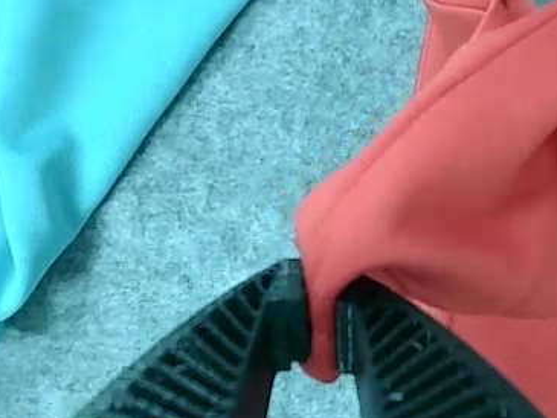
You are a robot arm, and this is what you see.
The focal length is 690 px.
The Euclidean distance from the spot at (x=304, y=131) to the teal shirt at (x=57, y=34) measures 7cm.
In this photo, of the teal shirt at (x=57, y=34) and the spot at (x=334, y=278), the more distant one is the teal shirt at (x=57, y=34).
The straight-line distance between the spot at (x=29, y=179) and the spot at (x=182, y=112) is 5cm.
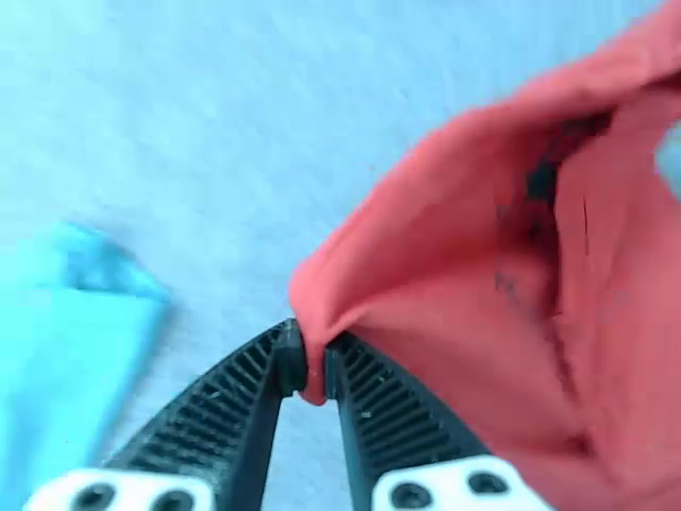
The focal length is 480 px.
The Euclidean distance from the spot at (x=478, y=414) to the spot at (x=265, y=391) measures 11cm.
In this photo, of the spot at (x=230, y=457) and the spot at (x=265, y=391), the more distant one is the spot at (x=265, y=391).
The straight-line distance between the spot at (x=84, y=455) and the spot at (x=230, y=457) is 24cm.
